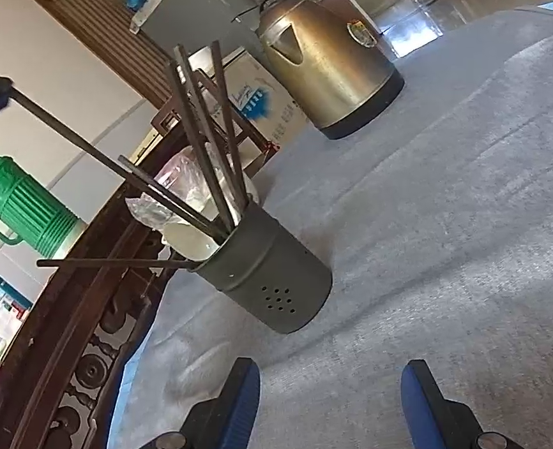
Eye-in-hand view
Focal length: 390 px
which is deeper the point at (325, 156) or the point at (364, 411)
point at (325, 156)
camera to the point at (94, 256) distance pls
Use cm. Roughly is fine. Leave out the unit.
68
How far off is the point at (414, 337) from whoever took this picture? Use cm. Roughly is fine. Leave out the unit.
22
